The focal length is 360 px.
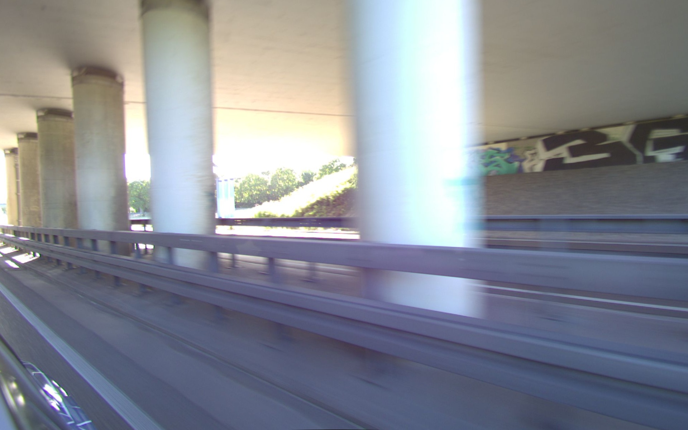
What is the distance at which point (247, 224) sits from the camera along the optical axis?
814 cm

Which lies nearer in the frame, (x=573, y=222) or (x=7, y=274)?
(x=573, y=222)

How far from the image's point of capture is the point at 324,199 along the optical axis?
3269 centimetres

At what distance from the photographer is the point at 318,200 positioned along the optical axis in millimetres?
32981

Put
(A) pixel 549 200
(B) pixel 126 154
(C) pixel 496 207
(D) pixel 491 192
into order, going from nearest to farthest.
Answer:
(B) pixel 126 154 → (A) pixel 549 200 → (C) pixel 496 207 → (D) pixel 491 192

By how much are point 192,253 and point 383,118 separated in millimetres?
4891

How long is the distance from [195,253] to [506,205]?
19755mm

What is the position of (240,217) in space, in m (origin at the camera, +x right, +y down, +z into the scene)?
(-2.30, 0.09, 8.42)

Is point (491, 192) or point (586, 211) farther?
point (491, 192)

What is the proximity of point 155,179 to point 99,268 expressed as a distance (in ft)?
15.2

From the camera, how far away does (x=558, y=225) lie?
4.02 metres

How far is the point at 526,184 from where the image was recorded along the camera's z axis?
74.0ft

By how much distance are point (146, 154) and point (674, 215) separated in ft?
25.6

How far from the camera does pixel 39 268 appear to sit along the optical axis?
35.2ft

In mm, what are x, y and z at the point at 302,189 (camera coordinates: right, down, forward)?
(-3776, -2498, 37132)

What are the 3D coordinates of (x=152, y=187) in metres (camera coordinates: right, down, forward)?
(-3.48, -0.47, 6.69)

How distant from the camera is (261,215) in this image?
7885mm

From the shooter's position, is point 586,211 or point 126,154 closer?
point 586,211

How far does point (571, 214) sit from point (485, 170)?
23.8 meters

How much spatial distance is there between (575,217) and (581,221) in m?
0.07

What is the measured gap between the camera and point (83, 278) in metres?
8.62

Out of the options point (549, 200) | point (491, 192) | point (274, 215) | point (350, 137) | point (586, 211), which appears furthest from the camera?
point (491, 192)

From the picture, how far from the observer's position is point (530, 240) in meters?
2.19
